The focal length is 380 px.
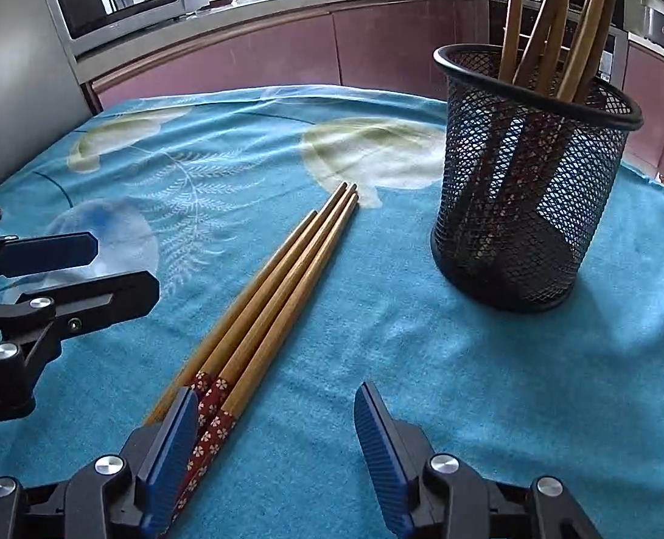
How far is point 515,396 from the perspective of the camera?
0.419 ft

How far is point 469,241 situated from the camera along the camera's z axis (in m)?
0.155

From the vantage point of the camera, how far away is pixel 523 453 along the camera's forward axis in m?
0.111

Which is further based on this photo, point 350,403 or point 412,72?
point 412,72

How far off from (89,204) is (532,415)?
325 mm

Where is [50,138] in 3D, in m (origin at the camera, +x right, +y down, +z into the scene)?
(-0.406, -0.211, 0.416)

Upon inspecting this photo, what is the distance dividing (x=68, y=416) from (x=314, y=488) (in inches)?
4.52

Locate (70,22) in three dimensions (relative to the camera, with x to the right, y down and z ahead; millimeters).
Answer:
(-547, -584, 549)

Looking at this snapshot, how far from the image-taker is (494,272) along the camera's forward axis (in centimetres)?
15.2

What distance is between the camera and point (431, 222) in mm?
204

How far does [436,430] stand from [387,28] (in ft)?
4.627

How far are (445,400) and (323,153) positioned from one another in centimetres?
19.6

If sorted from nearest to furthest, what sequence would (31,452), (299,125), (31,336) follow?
(31,336) < (31,452) < (299,125)

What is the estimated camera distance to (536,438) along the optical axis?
11.4 centimetres

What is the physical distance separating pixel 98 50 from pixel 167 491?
913mm

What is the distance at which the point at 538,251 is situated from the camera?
136 millimetres

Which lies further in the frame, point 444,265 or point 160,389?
point 444,265

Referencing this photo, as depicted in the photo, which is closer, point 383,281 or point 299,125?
point 383,281

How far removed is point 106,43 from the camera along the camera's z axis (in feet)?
2.151

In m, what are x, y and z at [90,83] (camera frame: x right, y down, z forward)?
(-0.422, -0.358, 0.519)

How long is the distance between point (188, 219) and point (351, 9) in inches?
43.28

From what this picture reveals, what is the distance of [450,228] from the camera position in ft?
0.541

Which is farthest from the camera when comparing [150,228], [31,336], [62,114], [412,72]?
[412,72]
